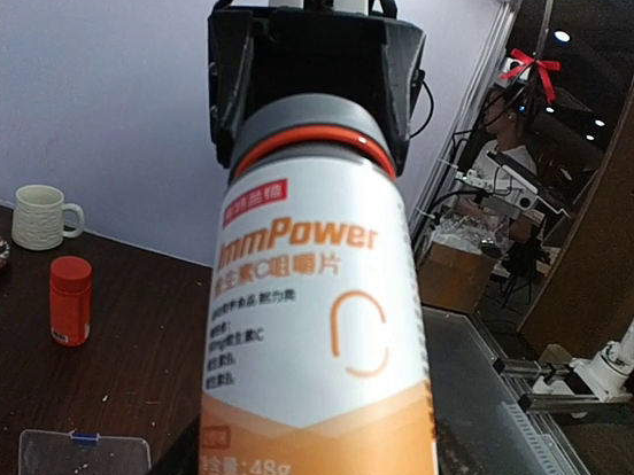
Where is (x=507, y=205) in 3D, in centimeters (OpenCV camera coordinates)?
(42.6, -7.0, 79.6)

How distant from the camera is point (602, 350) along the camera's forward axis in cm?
73.9

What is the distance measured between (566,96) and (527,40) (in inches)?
163.62

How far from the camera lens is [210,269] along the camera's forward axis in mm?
720

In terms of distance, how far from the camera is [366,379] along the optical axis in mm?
61

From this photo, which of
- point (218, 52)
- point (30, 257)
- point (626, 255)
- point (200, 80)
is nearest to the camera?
point (218, 52)

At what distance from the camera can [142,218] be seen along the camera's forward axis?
0.72 meters

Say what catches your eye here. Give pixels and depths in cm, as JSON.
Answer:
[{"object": "orange bottle", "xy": [323, 326], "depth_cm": 6.4}]

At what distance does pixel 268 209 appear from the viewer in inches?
3.02

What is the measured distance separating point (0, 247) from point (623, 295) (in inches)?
114.69

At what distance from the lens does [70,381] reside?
14.47 inches

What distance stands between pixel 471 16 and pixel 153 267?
0.78m

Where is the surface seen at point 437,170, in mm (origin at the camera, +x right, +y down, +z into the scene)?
(245, -137, 757)

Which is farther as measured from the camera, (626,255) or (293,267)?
(626,255)

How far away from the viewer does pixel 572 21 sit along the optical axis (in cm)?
282.9

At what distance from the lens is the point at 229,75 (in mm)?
127

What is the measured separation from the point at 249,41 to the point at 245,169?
8.0cm

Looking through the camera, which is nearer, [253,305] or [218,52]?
[253,305]
